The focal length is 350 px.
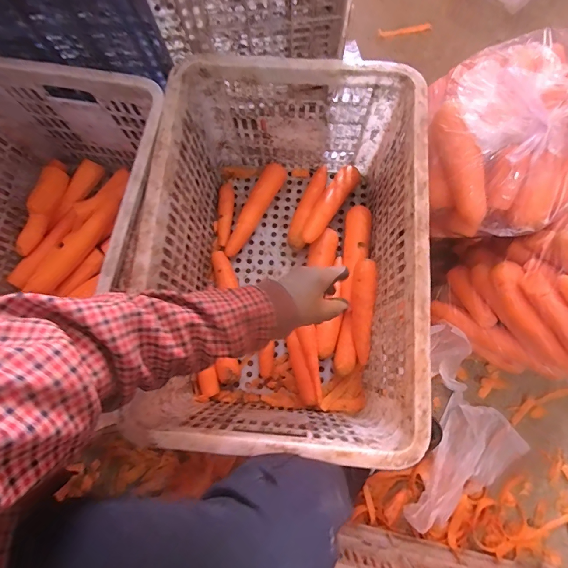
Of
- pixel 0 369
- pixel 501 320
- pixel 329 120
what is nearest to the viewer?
pixel 0 369

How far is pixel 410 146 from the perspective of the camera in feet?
1.55

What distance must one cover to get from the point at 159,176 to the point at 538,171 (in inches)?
19.39

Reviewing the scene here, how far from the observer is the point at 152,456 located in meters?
0.64

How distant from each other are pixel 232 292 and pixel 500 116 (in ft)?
1.34

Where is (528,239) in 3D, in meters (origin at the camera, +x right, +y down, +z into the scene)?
(0.349, -0.064, 0.493)

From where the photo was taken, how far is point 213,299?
14.39 inches

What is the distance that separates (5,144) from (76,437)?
609 millimetres

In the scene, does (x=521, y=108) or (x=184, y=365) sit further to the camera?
(x=521, y=108)

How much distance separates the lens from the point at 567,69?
1.390 ft

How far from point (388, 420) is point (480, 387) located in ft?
0.94

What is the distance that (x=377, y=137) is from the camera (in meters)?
0.61

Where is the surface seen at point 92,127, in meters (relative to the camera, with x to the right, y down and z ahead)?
(-0.330, -0.271, 0.599)

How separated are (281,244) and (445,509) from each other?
1.750 ft

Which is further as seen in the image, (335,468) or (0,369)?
(335,468)

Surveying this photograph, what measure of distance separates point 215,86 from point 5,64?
288mm

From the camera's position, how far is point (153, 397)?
460mm

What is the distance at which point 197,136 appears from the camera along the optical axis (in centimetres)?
56.0

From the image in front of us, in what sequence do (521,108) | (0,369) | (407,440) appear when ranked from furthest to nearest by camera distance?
(521,108), (407,440), (0,369)

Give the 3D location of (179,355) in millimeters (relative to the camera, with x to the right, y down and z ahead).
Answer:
(-101, 69, 336)

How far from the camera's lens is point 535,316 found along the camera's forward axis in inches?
18.74

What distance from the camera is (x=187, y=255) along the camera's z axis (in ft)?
1.88

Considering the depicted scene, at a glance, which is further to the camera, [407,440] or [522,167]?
[522,167]
